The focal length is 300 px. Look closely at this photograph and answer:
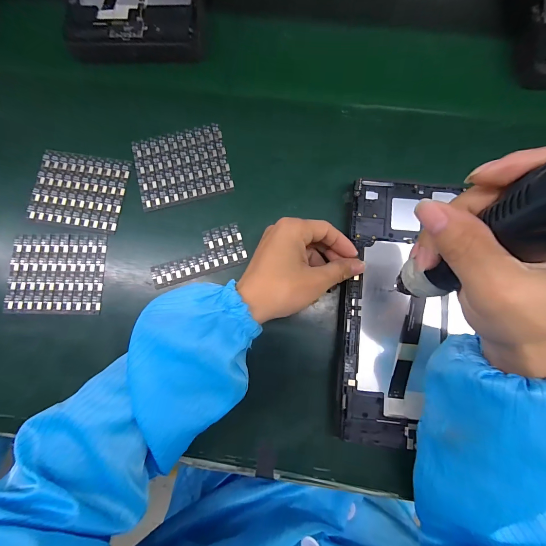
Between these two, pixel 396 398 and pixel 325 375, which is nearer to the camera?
pixel 396 398

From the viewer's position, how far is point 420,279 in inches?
8.07

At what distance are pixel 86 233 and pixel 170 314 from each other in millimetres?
161

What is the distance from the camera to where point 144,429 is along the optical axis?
0.22m

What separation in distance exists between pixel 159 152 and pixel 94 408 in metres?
0.26

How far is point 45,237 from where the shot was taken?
0.32m

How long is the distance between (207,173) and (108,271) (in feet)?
0.48

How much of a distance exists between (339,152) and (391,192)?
0.287 feet

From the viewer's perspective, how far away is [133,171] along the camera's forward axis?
32.8 centimetres

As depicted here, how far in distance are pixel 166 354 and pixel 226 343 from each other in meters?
0.04

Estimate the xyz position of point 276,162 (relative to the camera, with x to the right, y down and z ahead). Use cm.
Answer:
(0.4, -12.4, 33.8)

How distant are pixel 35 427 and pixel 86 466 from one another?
5.1 centimetres

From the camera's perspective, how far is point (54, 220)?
1.053 ft

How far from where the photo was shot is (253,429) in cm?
29.4

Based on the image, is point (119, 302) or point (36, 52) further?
point (36, 52)

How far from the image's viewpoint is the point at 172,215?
322mm

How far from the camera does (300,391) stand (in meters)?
0.30

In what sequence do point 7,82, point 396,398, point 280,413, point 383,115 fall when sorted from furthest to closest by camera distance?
point 7,82 → point 383,115 → point 280,413 → point 396,398

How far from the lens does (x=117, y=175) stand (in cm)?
32.8

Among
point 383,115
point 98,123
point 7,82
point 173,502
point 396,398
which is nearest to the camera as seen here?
point 396,398

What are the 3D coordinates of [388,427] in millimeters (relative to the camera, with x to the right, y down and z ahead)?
(101, 136, 264)

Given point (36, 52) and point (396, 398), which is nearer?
point (396, 398)

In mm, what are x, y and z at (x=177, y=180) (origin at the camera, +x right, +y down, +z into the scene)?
(-104, -100, 326)
